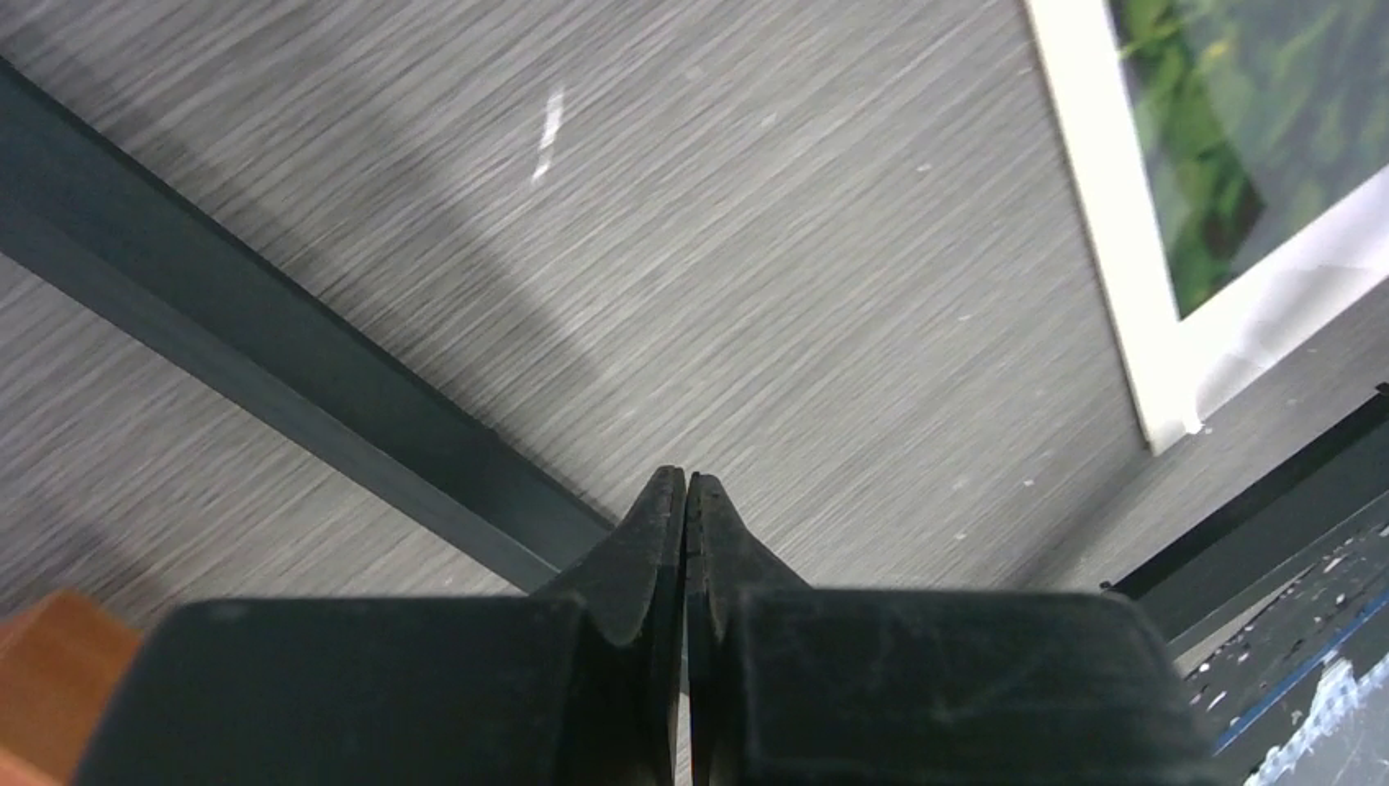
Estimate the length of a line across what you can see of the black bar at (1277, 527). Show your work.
Physical span ≈ 3.2 cm
Opposite edges: (1248, 487), (1306, 566)
Span in pixels = √((1306 - 1248)² + (566 - 487)²) = 98 px
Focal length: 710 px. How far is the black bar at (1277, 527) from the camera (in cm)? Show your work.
Distance from the camera = focal length × physical span / span in pixels = 710 × 3.2 / 98 = 23.2 cm
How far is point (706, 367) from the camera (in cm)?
21.3
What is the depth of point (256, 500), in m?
0.182
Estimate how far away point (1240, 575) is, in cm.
24.4
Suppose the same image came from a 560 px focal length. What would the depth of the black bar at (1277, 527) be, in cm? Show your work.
Distance from the camera = focal length × physical span / span in pixels = 560 × 3.2 / 98 = 18.3 cm
